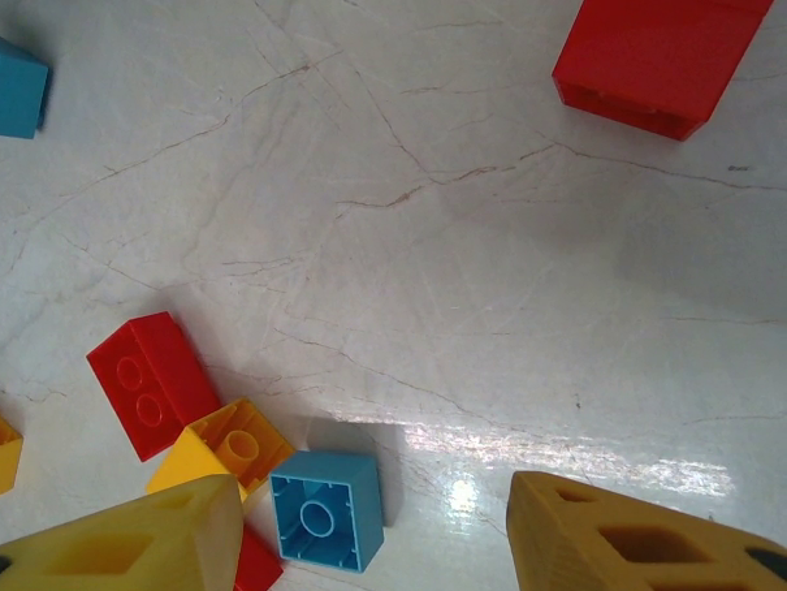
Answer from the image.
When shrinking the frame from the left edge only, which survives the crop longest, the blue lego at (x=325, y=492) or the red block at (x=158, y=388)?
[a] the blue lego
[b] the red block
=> a
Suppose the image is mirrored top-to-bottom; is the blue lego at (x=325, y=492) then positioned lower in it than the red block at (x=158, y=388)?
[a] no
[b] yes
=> a
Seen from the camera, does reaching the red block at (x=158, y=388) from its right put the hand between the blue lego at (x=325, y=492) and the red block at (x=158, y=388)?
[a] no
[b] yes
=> b
